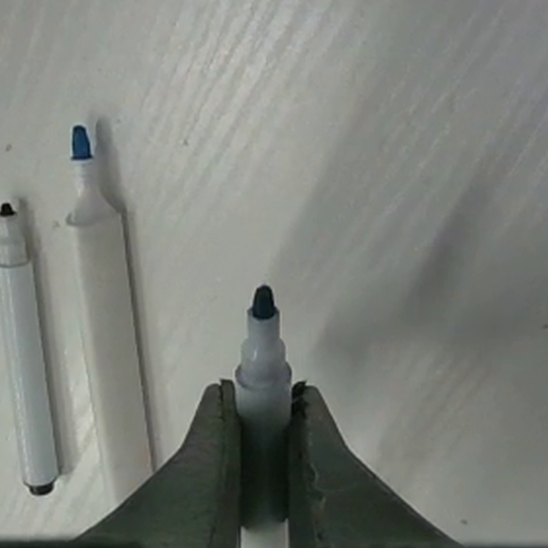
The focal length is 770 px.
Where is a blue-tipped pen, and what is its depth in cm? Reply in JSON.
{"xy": [106, 327], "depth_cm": 18.0}
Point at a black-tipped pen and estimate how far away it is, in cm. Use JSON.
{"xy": [18, 365], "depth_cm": 19.6}
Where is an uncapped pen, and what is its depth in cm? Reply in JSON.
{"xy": [265, 378], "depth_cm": 12.3}
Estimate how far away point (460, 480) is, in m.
0.168
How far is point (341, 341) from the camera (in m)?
0.164
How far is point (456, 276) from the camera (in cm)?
14.8
